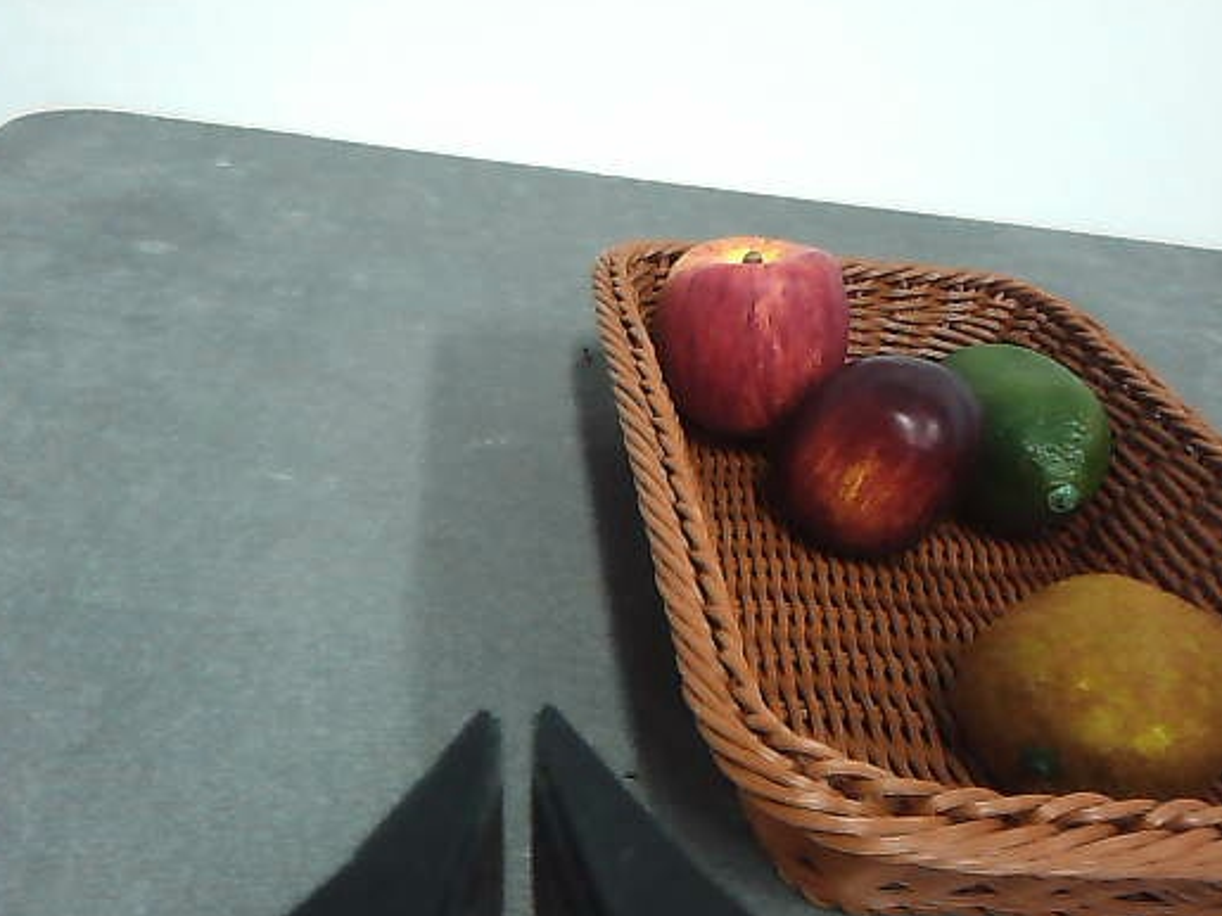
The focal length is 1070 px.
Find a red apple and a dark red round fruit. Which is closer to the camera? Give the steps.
Red apple: pixel (750, 333), depth: about 37.0 cm
Dark red round fruit: pixel (872, 449), depth: about 32.9 cm
Compare the depths: 32.9 < 37.0
Answer: dark red round fruit
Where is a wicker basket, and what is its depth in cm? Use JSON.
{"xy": [675, 499], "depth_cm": 27.8}
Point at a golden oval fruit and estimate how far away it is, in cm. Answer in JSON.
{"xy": [1102, 687], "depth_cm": 25.0}
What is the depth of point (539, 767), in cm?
10.8
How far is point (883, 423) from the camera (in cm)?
32.9
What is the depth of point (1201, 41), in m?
0.68
